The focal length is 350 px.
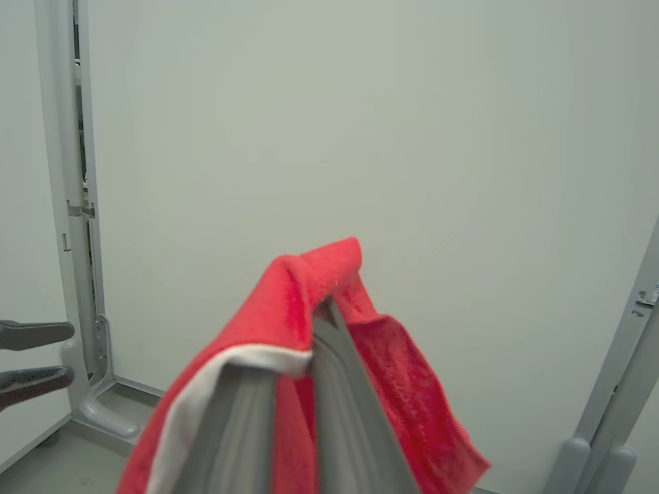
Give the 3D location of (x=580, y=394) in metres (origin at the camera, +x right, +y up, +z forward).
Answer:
(0.395, -0.235, 0.591)

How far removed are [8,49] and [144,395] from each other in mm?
787

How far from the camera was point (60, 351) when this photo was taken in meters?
0.610

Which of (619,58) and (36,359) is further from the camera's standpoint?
(36,359)

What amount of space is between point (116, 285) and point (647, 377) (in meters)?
0.972

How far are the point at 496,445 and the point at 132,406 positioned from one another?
2.605 feet

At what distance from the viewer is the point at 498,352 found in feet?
1.968

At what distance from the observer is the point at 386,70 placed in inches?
20.61

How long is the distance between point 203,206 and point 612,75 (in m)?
0.641

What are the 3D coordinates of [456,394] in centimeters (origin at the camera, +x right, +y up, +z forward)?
(21.7, -25.4, 62.8)

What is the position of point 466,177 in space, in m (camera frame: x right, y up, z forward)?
(0.202, 0.104, 0.547)

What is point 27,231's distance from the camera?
1.681 feet

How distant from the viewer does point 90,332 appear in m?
0.739

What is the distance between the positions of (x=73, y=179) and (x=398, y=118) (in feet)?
2.035

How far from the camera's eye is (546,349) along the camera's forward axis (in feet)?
1.921

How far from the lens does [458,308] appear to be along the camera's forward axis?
59.5 centimetres

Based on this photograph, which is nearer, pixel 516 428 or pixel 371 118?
pixel 371 118

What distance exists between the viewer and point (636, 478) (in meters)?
0.601

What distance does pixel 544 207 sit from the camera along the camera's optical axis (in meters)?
0.540

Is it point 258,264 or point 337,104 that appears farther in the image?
point 258,264

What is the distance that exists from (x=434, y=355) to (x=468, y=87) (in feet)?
1.392
